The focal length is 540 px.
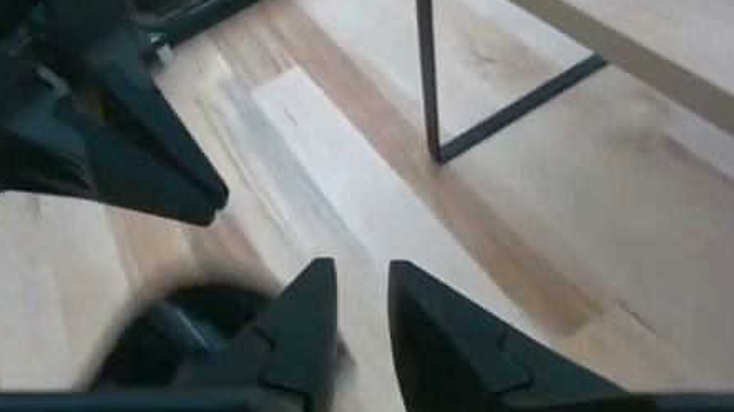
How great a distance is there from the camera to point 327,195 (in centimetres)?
33.1

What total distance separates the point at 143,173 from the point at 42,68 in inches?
2.06

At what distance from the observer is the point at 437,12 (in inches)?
16.25

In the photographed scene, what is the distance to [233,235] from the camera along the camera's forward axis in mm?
325

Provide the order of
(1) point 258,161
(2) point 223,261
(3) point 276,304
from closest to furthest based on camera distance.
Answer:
(3) point 276,304 < (2) point 223,261 < (1) point 258,161

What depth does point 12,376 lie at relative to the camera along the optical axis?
0.293m

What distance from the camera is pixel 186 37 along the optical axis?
1.481 feet

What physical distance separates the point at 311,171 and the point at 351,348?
4.70 inches

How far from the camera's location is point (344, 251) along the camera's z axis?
307mm

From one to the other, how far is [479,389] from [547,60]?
33.7 cm

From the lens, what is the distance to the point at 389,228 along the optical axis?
31.1cm

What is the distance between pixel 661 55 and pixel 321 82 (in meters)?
0.267

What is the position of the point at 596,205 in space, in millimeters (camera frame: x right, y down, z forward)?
(119, -1, 297)

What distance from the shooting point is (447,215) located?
309mm

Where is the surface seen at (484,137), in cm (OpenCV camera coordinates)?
(6.9, -4.2, 33.7)

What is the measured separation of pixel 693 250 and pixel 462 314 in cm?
23.8

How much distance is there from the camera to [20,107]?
134 millimetres

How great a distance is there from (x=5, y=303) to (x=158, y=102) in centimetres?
25.7

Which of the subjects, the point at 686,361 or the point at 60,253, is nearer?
the point at 686,361

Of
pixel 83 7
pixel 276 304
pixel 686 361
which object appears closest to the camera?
pixel 276 304

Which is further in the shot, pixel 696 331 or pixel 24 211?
pixel 24 211

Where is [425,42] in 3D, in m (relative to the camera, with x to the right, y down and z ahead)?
(0.027, -0.078, 0.259)

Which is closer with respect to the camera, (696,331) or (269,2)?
(696,331)
